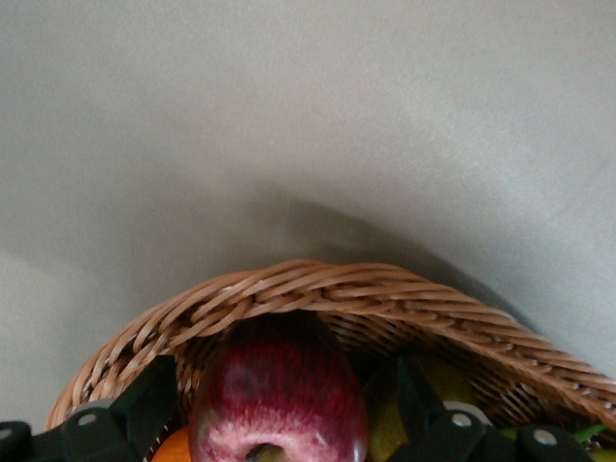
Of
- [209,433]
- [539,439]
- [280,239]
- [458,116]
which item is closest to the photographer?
[539,439]

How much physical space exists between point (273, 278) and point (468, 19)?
139 mm

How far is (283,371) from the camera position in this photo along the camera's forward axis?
13.7 cm

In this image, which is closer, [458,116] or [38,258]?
[458,116]

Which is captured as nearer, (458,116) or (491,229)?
(458,116)

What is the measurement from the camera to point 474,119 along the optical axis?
7.02 inches

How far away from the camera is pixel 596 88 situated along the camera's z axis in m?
0.174

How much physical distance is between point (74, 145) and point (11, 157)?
0.103ft

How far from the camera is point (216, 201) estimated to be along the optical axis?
19.0 cm

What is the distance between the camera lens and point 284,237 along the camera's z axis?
0.198m

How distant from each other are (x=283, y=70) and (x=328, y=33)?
0.081 feet

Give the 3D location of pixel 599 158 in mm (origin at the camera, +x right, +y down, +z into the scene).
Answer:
(147, -36, 187)

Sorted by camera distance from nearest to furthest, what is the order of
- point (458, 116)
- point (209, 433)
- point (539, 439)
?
point (539, 439), point (209, 433), point (458, 116)

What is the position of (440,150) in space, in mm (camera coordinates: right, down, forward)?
(65, -39, 183)

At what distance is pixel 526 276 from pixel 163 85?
214 millimetres

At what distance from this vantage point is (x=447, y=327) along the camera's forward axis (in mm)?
146

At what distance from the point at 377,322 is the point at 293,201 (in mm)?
81

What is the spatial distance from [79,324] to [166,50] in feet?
0.520

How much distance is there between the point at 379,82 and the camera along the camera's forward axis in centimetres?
17.1

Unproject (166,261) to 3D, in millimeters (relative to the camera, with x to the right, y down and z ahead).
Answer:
(-76, 17, 202)

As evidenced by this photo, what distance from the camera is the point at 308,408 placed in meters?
0.130

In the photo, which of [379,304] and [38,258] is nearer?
[379,304]

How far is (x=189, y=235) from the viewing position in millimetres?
196
